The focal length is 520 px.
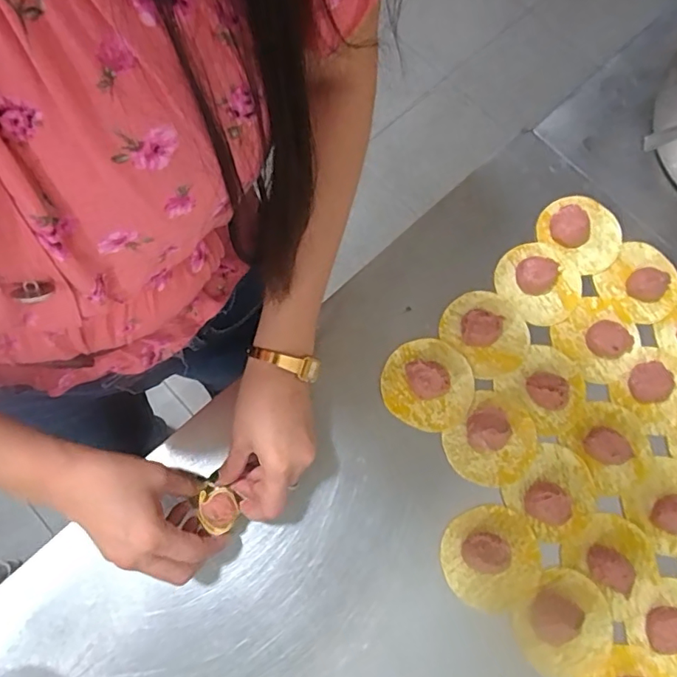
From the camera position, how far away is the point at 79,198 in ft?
0.627

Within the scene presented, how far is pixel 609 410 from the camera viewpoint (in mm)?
487

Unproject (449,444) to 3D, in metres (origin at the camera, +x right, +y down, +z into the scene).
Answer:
(0.100, 0.096, 0.469)

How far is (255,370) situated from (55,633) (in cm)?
26.4

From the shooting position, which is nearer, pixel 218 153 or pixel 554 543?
pixel 218 153

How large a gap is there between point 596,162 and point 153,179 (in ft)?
1.749

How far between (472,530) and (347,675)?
0.154 meters

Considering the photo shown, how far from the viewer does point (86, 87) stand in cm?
16.0

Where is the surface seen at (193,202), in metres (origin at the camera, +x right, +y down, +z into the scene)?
(-0.059, -0.055, 0.209)

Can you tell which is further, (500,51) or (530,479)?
(500,51)

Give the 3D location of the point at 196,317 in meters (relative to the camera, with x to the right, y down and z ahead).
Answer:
(-0.108, -0.016, 0.392)

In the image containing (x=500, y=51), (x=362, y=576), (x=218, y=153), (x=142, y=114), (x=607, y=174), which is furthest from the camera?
(x=500, y=51)

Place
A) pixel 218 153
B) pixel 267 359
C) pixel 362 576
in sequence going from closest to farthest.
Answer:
1. pixel 218 153
2. pixel 267 359
3. pixel 362 576

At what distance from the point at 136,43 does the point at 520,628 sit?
1.573ft

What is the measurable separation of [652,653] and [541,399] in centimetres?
21.8

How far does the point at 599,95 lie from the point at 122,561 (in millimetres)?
678

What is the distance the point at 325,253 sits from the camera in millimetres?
397

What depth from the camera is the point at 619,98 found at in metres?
0.611

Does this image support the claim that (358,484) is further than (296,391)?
Yes

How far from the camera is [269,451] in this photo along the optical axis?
388 mm

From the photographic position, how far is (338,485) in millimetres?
454

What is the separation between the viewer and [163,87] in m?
0.170

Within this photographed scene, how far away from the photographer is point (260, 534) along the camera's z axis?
437 millimetres
